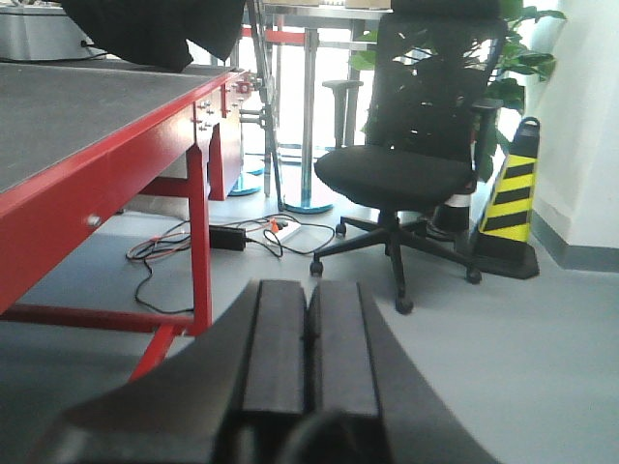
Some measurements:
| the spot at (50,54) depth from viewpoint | 1.46 m |
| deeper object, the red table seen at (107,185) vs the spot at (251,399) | the red table seen at (107,185) |
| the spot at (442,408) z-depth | 0.08 m |
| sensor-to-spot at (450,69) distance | 1.87 m |
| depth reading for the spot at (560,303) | 1.72 m |
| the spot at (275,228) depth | 2.16 m |
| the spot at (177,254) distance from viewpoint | 1.95 m |
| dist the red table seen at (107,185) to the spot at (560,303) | 1.64 m |
